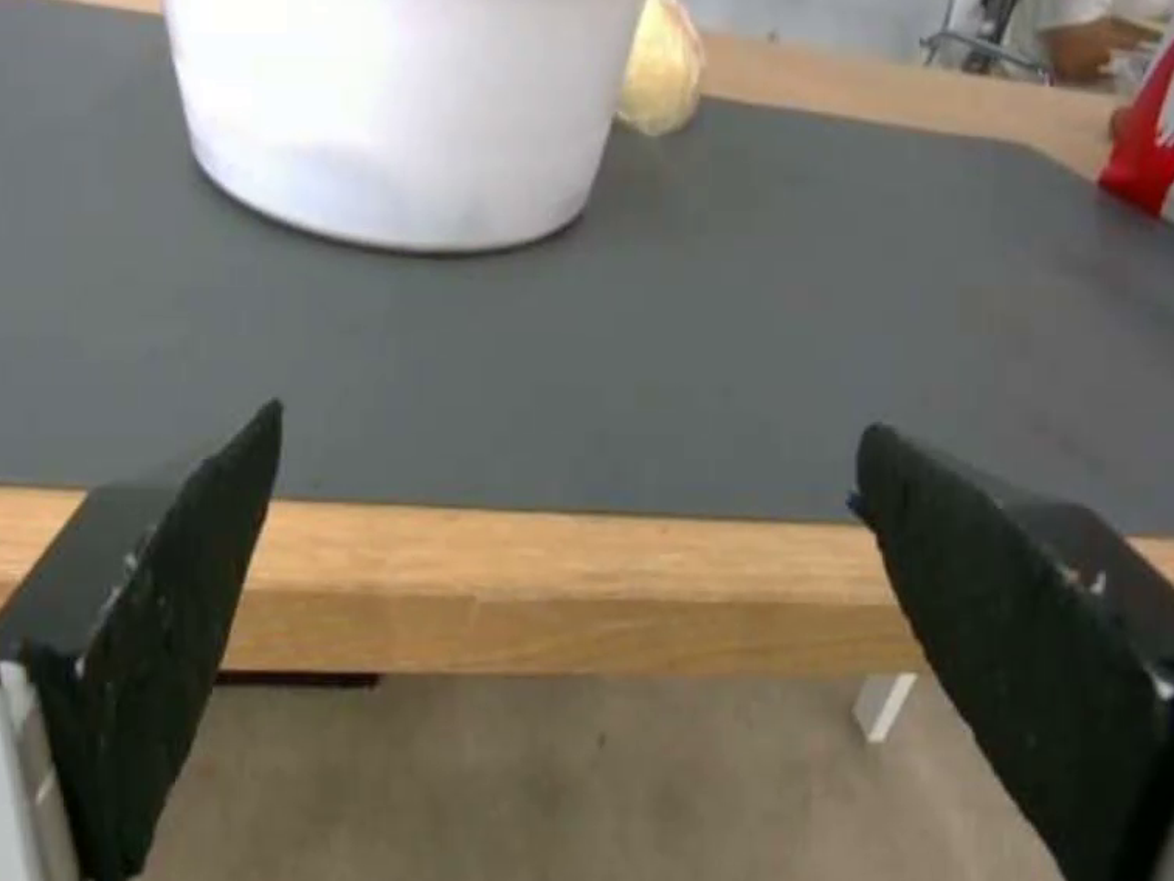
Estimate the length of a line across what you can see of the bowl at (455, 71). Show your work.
True size ≈ 18.3 cm
Edge pixels: (176, 71), (627, 71)
Size in pixels = 627 − 176 = 451 px
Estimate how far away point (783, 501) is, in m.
0.238
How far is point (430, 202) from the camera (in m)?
0.297
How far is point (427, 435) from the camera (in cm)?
23.2
